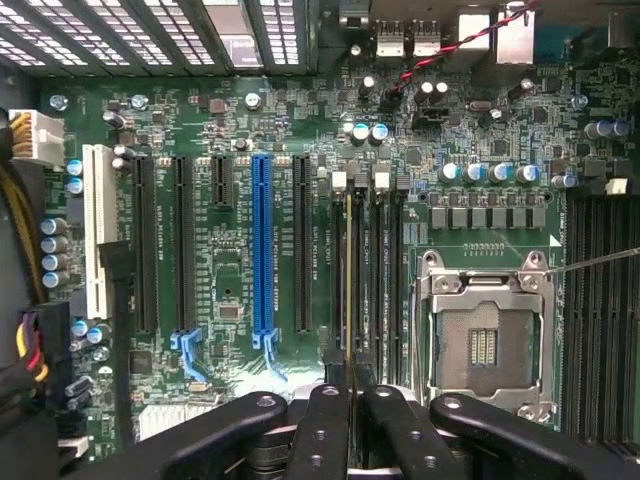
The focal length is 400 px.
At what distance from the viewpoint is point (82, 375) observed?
0.210 meters

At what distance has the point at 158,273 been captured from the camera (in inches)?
8.15

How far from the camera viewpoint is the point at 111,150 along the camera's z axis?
0.198 m

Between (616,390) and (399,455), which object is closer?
(399,455)

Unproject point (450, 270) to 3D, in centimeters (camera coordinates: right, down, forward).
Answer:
(6.9, 1.3, 20.5)

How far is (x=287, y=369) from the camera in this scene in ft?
0.688

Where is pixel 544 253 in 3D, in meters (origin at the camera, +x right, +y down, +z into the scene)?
(0.120, 0.005, 0.208)

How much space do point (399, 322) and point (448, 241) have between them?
0.050 metres

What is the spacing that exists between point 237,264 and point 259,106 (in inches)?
3.28

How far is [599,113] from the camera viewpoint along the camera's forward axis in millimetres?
206

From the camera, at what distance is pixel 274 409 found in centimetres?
9.7

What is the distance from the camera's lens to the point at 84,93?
203 mm

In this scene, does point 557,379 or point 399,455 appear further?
point 557,379

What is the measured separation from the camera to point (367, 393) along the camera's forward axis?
0.369ft

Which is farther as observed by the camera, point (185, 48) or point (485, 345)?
point (485, 345)

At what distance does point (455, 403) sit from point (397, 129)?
0.476ft

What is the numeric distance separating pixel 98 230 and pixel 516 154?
216mm
